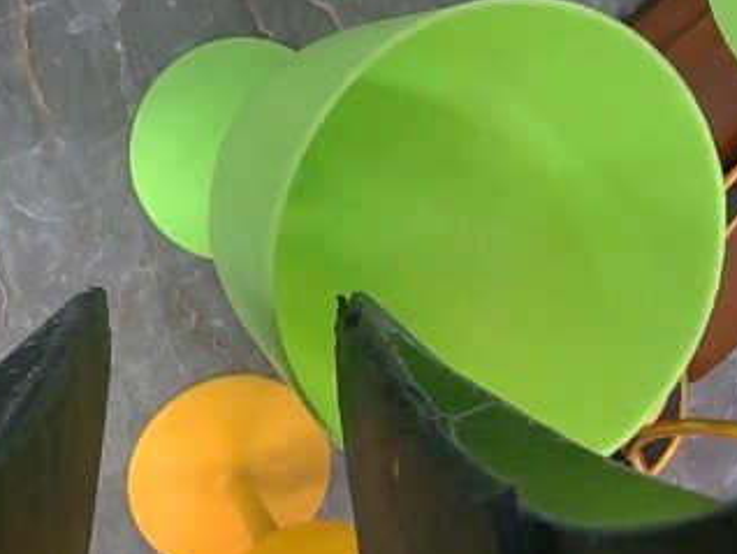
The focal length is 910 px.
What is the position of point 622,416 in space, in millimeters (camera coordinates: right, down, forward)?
(44, 24, 170)

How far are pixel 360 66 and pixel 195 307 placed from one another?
0.187m

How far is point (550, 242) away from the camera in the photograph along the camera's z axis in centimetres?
19.1

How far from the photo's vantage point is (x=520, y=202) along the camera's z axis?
19.5 cm

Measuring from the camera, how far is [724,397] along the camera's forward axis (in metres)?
0.408

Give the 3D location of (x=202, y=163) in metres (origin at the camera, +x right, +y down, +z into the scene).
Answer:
(-0.051, -0.035, 0.274)

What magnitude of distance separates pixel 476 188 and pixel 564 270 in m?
0.027

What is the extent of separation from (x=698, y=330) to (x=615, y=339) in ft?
0.049

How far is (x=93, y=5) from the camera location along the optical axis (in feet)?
0.880

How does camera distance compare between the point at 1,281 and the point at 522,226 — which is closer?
the point at 522,226

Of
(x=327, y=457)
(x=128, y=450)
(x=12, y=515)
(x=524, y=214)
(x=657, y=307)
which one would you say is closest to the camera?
(x=12, y=515)

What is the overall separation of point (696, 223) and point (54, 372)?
115 mm

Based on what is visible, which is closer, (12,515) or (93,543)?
(12,515)

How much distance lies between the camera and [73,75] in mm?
271

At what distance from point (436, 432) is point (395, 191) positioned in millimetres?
133

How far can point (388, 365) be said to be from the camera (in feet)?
0.371

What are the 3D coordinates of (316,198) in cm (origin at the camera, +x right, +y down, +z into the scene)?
(-1.4, -2.1, 24.1)

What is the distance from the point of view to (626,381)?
0.173m

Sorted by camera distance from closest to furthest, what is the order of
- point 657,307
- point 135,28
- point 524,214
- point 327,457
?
point 657,307, point 524,214, point 135,28, point 327,457

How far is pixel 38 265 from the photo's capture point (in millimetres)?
281

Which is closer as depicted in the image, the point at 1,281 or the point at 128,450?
the point at 1,281

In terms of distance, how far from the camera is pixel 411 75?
7.59 inches

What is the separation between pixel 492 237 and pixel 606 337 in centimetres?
3.4
